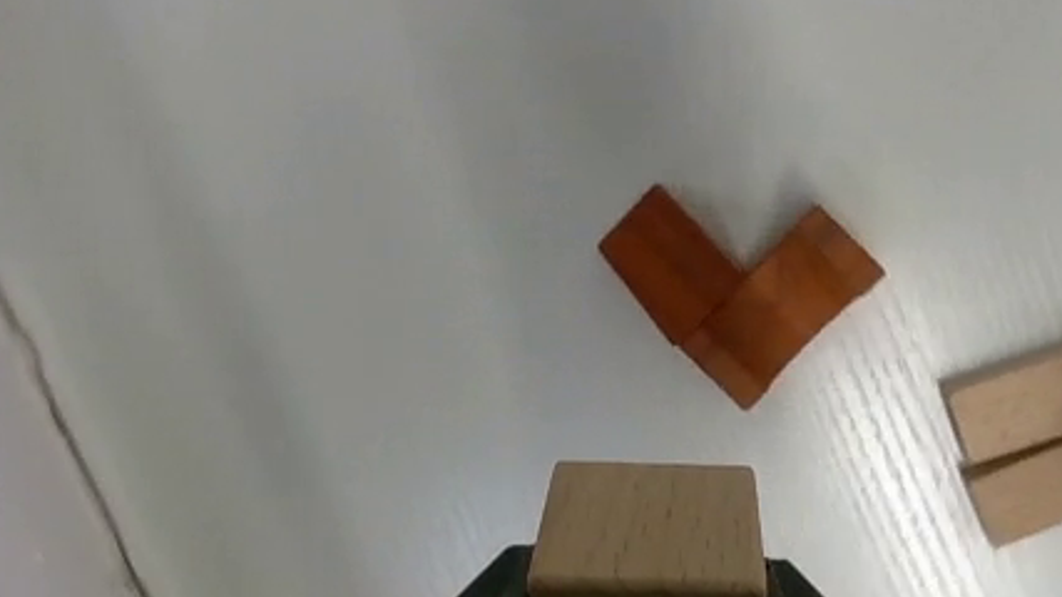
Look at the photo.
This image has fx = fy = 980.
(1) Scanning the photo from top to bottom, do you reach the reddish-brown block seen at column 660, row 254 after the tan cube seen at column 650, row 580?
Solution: no
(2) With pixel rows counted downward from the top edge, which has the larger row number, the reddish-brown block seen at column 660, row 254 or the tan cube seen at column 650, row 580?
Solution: the tan cube
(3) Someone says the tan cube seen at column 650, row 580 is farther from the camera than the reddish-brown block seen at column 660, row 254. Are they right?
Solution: no
